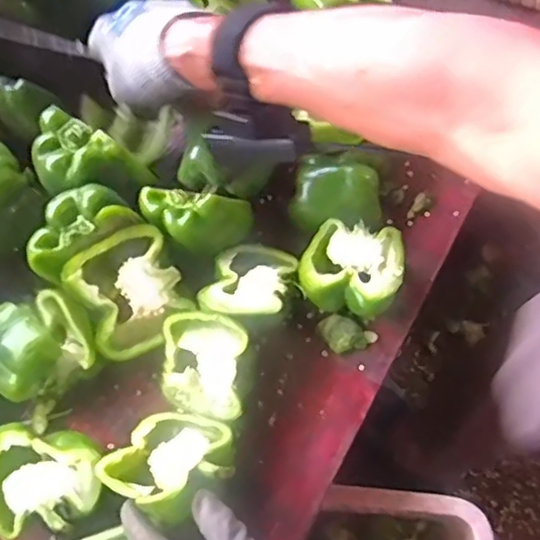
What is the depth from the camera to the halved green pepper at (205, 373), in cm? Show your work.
Edge pixels: (205, 312), (205, 416)
Real size parallel to the image plane: about 8.0 cm
Size in the image = 416 - 312 = 104 px
Focal length: about 640 px
Distance from the camera = focal length * real size / size in the image = 640 * 8.0 / 104 = 49.2 cm
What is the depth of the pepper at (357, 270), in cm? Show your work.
Edge pixels: (297, 270), (405, 270)
Real size parallel to the image plane: about 8.8 cm
Size in the image = 405 - 297 = 108 px
Distance from the camera = focal length * real size / size in the image = 640 * 8.8 / 108 = 52.1 cm
